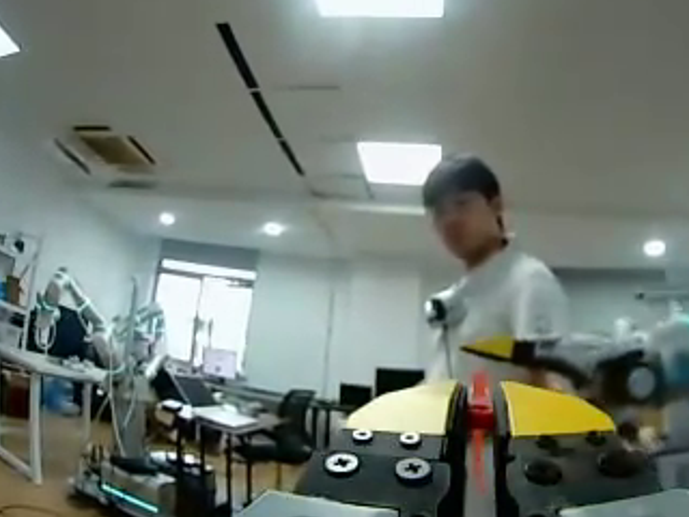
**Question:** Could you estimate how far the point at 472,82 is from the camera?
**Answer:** 226.3 centimetres

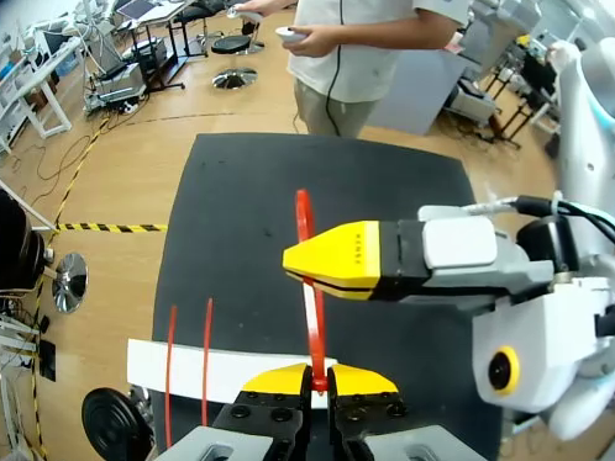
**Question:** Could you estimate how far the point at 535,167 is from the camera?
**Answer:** 191.0 centimetres

